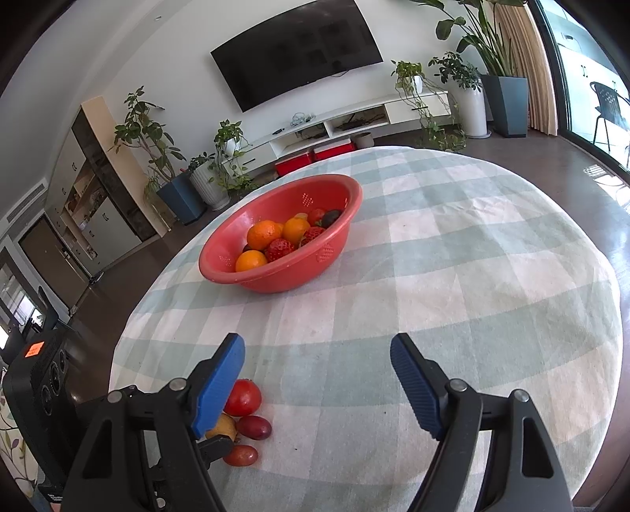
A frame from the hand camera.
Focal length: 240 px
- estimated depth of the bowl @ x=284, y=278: 0.203 meters
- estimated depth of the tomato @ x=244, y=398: 0.147 meters
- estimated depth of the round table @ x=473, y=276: 0.166 meters
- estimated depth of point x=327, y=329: 0.192 meters
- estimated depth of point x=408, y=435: 0.111 meters
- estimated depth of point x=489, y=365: 0.116 meters
